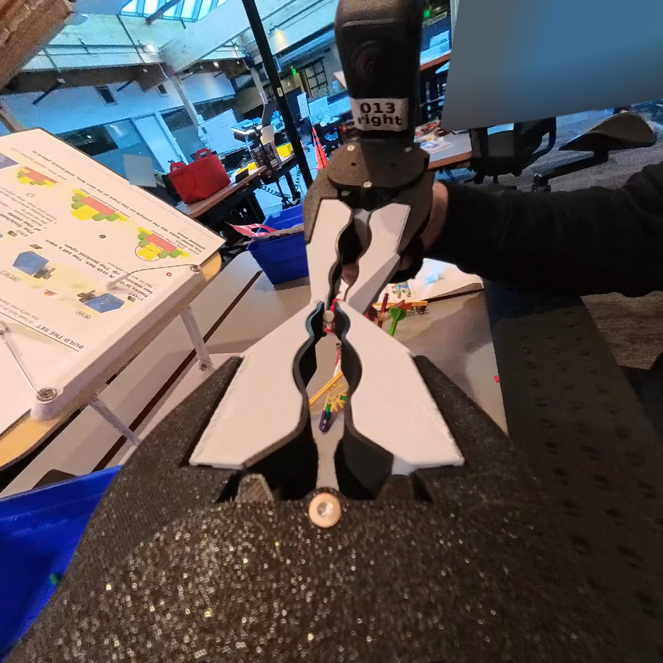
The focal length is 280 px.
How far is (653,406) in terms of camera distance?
25.6 centimetres

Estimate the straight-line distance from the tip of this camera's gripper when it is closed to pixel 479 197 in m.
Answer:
0.24

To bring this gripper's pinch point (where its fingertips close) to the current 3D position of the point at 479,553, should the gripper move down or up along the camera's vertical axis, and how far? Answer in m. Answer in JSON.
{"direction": "down", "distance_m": 0.052}

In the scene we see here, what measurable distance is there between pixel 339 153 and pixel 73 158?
40.7cm

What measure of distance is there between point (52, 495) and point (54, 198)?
1.097ft

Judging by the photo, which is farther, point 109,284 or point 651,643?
point 109,284

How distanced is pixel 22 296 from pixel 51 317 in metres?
0.03

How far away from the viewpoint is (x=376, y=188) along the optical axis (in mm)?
197

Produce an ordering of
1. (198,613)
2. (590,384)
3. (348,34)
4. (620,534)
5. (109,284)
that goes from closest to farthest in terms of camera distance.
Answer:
(198,613)
(348,34)
(620,534)
(590,384)
(109,284)

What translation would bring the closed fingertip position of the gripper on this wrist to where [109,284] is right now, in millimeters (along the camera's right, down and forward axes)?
(-243, -36, 152)

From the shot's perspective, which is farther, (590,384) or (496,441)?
(590,384)

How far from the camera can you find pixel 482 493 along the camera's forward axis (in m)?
0.06

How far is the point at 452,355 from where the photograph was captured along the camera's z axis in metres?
0.35

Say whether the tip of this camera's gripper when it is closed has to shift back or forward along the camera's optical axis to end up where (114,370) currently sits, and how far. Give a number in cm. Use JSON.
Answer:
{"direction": "forward", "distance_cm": 12.1}

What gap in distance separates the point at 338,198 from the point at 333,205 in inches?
0.40

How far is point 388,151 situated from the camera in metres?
0.21

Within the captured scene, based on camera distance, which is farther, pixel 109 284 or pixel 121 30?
pixel 121 30

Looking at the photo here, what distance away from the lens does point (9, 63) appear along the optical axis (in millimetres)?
4184

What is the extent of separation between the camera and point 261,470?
6.4cm

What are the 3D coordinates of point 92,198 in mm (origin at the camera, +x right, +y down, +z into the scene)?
(-310, -172, 361)

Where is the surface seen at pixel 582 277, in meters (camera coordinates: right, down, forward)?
(0.270, -0.059, 0.300)

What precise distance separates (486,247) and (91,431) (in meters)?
0.64

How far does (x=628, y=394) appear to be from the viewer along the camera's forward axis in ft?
0.78

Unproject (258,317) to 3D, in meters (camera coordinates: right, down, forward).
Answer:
(-0.148, -0.028, 0.564)

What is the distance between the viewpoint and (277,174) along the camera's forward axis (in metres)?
3.11

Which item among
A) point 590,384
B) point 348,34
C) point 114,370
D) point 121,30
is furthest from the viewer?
point 121,30

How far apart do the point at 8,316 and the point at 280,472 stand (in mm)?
340
